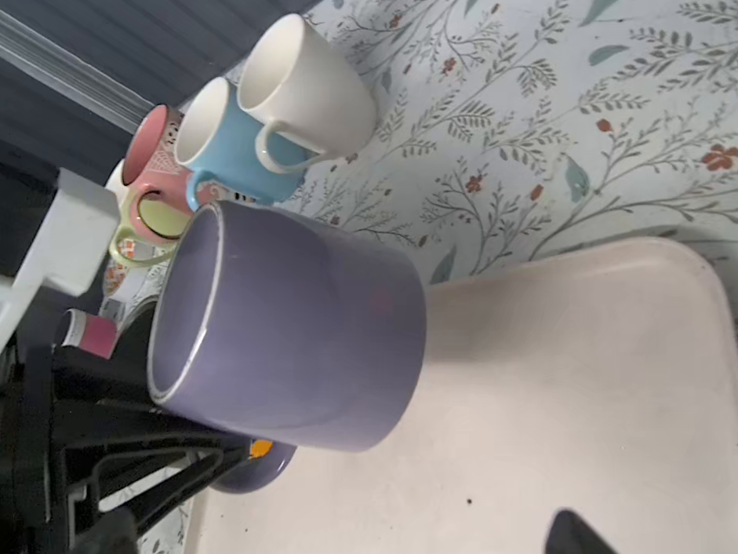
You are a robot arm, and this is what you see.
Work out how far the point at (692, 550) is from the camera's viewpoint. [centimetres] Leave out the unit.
21.8
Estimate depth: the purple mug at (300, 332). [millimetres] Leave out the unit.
185
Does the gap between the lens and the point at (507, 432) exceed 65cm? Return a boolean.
False
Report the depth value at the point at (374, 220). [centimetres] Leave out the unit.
41.6
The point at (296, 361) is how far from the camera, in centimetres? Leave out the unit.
18.6
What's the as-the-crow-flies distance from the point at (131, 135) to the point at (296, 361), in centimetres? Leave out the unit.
87.3
